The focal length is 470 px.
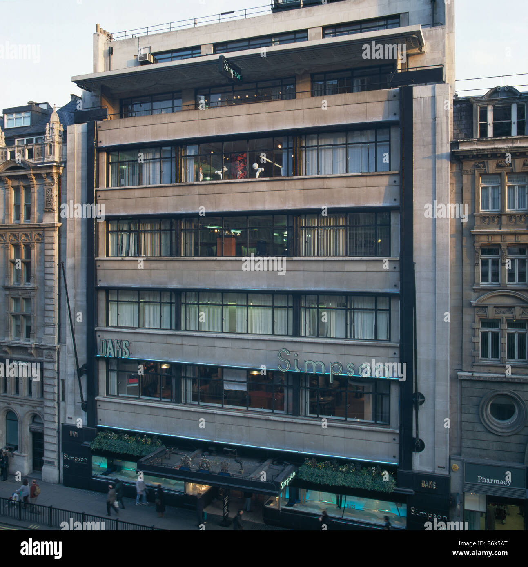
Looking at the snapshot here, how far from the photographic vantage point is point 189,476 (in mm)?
22875

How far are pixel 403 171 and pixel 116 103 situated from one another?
1863cm

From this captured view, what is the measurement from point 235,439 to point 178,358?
5.41m

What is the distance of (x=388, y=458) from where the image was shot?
878 inches

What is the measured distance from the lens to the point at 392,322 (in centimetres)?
2281

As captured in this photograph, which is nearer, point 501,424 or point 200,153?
point 501,424

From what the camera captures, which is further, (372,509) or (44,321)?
(44,321)

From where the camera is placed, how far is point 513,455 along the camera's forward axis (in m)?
21.2

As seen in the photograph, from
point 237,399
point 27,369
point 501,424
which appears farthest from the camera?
point 27,369

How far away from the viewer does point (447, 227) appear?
2173cm

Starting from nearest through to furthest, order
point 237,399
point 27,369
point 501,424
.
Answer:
point 501,424
point 237,399
point 27,369

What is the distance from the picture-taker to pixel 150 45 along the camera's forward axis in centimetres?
2952

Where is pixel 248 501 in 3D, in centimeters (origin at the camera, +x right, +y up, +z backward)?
(-82, -1149, -2488)

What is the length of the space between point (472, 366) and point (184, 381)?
49.6 ft

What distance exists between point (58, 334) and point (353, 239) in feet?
62.6

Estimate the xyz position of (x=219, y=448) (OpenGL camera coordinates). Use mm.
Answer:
(-2425, -9021, -25734)

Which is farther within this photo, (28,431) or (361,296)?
(28,431)

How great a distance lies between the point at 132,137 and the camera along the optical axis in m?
27.7

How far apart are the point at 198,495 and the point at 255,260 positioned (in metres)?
12.8

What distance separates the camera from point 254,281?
24828mm

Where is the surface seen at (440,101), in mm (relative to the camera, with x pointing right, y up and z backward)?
(8139, 8432, -21844)

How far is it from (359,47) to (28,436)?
100 ft

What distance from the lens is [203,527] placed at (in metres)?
23.4
